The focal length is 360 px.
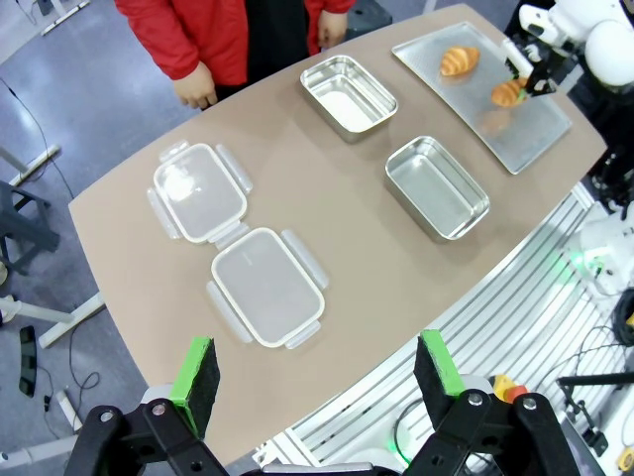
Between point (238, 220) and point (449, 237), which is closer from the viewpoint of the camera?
point (449, 237)

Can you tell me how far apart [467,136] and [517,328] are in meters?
0.45

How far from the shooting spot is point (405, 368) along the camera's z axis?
685 millimetres

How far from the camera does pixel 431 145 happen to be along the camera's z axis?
0.63 metres

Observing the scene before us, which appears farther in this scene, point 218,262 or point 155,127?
point 155,127

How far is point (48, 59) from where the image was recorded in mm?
1935

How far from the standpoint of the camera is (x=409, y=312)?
23.13 inches

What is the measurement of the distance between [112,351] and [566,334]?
5.534 feet

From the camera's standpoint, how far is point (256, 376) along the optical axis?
55.0 centimetres

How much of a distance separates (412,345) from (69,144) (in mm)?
2067

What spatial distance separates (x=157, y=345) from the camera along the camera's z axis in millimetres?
558

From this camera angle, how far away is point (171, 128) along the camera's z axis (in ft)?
5.64

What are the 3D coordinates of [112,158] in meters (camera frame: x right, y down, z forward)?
(-1.085, -0.452, 1.660)

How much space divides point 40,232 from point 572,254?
6.803ft

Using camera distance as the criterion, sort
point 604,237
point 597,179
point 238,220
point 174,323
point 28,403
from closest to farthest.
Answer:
1. point 174,323
2. point 238,220
3. point 604,237
4. point 28,403
5. point 597,179

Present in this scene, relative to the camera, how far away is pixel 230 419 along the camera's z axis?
52.7 cm

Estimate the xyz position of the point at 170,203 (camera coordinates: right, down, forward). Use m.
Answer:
(-0.271, -0.073, 0.628)
